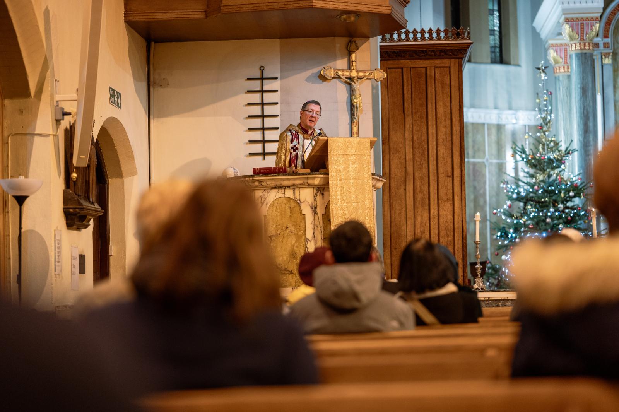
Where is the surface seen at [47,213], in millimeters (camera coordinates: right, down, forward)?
(-2402, 71, 12870)

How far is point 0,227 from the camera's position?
12.4m

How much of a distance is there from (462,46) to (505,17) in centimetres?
1200

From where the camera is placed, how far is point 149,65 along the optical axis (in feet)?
66.2

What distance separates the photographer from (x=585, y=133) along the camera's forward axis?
2916 cm

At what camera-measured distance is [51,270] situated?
1295 cm

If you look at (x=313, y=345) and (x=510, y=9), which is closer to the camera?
(x=313, y=345)

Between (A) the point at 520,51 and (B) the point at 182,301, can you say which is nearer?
(B) the point at 182,301

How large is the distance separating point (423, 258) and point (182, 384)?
2.86 m

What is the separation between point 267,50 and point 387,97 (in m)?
2.68

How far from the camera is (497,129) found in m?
32.8

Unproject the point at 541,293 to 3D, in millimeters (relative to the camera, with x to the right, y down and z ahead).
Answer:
(519, 197, 3152)

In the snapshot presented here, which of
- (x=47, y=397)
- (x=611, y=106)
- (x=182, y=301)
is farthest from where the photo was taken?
(x=611, y=106)

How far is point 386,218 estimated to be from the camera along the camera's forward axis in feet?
72.1

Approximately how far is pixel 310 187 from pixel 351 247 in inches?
311

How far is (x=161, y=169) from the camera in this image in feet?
65.9

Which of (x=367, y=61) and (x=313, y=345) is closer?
(x=313, y=345)

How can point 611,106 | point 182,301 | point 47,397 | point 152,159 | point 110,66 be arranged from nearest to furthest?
point 47,397 < point 182,301 < point 110,66 < point 152,159 < point 611,106

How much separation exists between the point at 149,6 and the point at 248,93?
2.27 metres

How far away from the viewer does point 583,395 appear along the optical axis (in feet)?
6.82

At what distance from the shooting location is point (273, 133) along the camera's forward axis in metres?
20.0

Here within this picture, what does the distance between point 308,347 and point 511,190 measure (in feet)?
75.5

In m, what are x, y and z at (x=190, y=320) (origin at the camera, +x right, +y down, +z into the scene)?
(-0.25, 0.23, 2.89)
